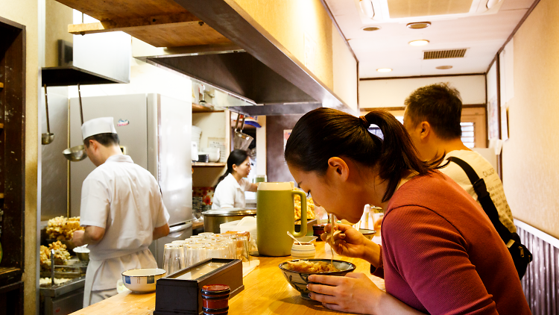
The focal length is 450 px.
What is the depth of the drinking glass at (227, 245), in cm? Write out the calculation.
Endpoints: (221, 236), (234, 258)
Physical span ≈ 9.1 cm
Span in the image = √((234 − 221)² + (258 − 236)²) = 26 px
Depth = focal length × physical span ÷ span in the image = 450 × 9.1 ÷ 26 = 157.5 cm
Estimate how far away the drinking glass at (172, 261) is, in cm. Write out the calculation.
Endpoints: (171, 243), (171, 274)
Physical span ≈ 10.4 cm
Span in the image = 274 − 243 = 31 px
Depth = focal length × physical span ÷ span in the image = 450 × 10.4 ÷ 31 = 151.0 cm
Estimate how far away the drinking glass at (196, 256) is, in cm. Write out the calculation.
Endpoints: (192, 244), (192, 265)
Physical span ≈ 7.0 cm
Span in the image = 265 − 244 = 21 px
Depth = focal length × physical span ÷ span in the image = 450 × 7.0 ÷ 21 = 150.0 cm
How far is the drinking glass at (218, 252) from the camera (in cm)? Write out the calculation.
Endpoints: (206, 251), (225, 251)
Physical span ≈ 6.5 cm
Span in the image = 225 − 206 = 19 px
Depth = focal length × physical span ÷ span in the image = 450 × 6.5 ÷ 19 = 153.9 cm
